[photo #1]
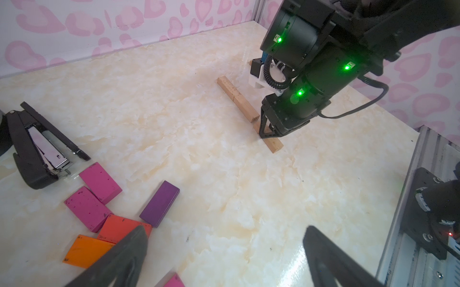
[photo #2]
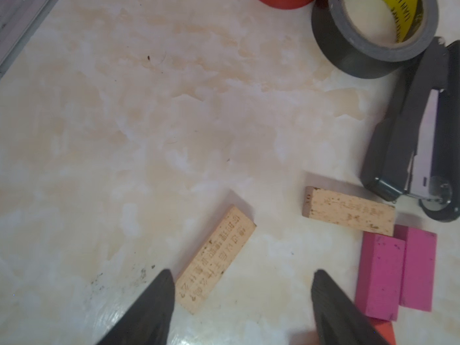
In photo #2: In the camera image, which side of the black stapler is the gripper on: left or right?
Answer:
left
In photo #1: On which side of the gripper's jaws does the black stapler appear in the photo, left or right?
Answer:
left
